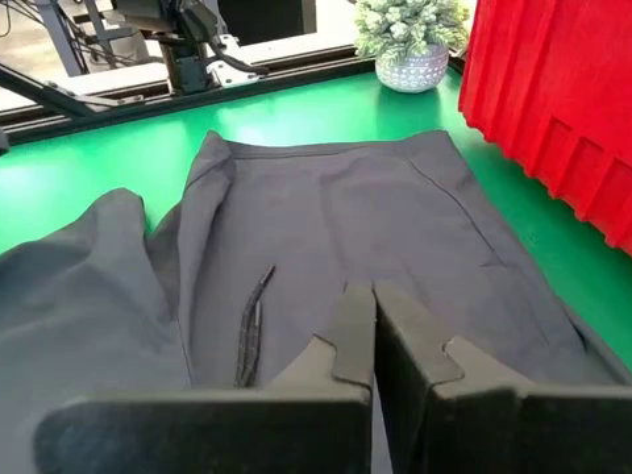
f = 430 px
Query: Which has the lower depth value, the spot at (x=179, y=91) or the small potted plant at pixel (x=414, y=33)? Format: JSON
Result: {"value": "small potted plant at pixel (x=414, y=33)"}
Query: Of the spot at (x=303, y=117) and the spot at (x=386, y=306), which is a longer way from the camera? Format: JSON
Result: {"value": "spot at (x=303, y=117)"}
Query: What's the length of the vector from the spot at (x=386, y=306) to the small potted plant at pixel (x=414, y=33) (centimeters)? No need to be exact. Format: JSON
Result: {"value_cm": 47}
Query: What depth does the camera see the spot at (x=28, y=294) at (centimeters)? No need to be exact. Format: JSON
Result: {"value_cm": 34}
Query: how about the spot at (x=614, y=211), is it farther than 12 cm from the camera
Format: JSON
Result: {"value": true}
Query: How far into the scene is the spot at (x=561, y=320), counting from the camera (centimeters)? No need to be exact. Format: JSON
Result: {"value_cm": 30}
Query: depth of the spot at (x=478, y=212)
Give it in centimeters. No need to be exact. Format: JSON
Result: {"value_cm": 37}
